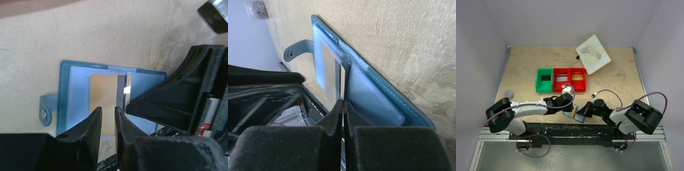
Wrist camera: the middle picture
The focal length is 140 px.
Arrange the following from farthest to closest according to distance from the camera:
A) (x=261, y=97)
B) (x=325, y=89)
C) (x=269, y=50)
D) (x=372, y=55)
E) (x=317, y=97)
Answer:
(x=269, y=50)
(x=317, y=97)
(x=325, y=89)
(x=261, y=97)
(x=372, y=55)

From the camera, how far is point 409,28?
2.86 inches

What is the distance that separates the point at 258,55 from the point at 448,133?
72.0 centimetres

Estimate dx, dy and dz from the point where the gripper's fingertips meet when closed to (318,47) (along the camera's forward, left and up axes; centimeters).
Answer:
(1.6, 2.9, 6.3)

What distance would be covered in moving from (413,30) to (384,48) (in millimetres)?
23

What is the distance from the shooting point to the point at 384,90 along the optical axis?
10.1 centimetres

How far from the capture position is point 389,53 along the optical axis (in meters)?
0.09

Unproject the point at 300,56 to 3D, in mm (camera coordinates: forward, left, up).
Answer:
(294, 93, 65)

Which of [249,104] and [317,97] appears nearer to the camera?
[249,104]

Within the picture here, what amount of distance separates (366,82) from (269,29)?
63.9 centimetres

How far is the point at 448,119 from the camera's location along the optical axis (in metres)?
0.07

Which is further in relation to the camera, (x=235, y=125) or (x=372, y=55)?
(x=235, y=125)

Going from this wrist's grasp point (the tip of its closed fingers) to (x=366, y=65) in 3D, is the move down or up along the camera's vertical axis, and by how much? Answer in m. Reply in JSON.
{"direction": "up", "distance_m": 0.033}

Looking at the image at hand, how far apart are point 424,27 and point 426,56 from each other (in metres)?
0.01

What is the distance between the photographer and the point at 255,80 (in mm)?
145

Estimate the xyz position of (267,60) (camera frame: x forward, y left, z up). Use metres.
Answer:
(0.645, 0.360, 0.126)

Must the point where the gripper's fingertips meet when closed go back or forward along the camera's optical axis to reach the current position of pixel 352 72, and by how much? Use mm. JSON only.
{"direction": "back", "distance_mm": 25}

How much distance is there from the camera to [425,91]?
0.254 feet

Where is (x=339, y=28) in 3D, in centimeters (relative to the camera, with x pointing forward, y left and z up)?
(12.9, 0.4, 5.5)

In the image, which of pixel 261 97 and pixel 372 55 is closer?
pixel 372 55

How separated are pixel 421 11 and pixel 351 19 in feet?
0.19

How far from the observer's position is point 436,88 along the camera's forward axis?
0.234ft

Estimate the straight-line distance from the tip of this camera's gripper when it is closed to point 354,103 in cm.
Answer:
1.4

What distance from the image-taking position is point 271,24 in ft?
1.54

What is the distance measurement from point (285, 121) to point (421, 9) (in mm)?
764

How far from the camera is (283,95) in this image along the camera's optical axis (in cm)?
13.9

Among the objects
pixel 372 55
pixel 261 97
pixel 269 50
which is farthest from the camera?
pixel 269 50
